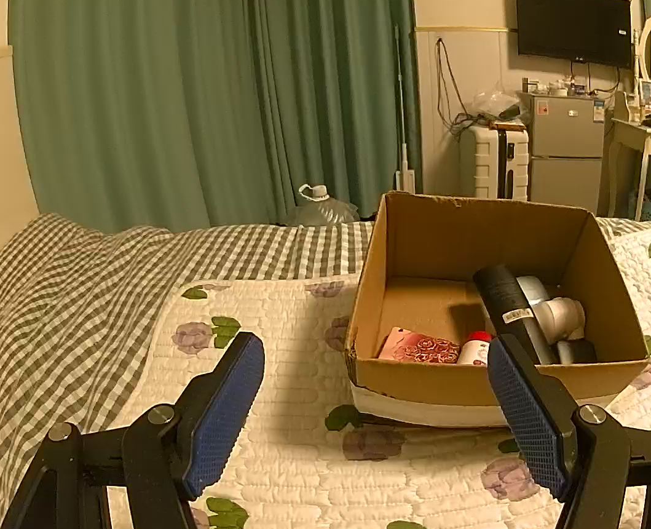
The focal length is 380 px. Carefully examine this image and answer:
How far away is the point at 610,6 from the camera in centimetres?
126.8

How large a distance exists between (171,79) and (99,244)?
3.035ft

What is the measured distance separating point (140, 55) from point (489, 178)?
155.8 cm

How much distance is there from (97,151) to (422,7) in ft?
5.768

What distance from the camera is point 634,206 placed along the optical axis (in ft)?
4.879

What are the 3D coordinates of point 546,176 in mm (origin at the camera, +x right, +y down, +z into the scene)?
(1050, -416, 1554)

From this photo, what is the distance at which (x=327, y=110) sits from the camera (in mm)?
2082

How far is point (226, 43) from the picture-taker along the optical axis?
5.437 ft

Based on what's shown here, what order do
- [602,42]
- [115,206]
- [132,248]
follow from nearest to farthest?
[132,248] < [115,206] < [602,42]

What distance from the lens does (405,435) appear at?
0.288 meters

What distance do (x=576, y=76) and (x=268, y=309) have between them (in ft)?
7.051

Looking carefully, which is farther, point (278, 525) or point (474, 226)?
point (474, 226)

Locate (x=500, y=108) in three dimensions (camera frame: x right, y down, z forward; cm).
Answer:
(78.3, -70.9, 148.3)

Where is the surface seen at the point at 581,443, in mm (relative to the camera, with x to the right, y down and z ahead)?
(57, 43, 65)

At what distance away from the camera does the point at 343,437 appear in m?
0.288

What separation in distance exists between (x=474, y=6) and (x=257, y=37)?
4.101 ft

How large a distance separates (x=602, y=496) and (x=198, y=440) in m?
0.086

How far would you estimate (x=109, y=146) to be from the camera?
1.039 metres

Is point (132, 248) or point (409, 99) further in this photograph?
point (409, 99)

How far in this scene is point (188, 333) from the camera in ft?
1.253

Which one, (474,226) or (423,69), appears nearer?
(474,226)

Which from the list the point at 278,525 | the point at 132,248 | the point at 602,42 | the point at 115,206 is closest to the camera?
the point at 278,525

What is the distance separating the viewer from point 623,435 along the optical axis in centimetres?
5.9
